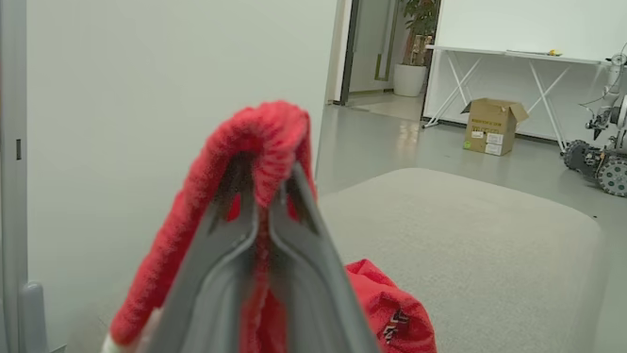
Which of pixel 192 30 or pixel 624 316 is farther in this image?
pixel 624 316

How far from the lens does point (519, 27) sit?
373.9 centimetres

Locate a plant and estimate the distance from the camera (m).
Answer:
(420, 4), 4.967 m

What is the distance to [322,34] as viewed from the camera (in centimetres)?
136.4

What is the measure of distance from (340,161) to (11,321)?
230.0 centimetres

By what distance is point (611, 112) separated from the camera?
10.495 ft

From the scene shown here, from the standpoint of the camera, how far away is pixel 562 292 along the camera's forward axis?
783 mm

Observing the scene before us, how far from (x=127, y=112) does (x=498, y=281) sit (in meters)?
0.696

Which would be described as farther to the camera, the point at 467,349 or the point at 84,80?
the point at 84,80

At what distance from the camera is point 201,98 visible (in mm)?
1005

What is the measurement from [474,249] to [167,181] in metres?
0.614

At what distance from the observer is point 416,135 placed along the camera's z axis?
3837mm

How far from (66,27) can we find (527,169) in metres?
3.121

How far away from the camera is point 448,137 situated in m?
3.900

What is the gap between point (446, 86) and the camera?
164.46 inches

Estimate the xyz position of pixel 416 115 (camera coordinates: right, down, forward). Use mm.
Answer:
(988, -600, 4629)

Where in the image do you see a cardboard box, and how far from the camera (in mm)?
(493,125), 3422 mm

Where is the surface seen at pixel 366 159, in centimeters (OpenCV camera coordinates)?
(33.3, -11.8, 302.4)

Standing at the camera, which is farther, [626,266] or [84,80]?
[626,266]
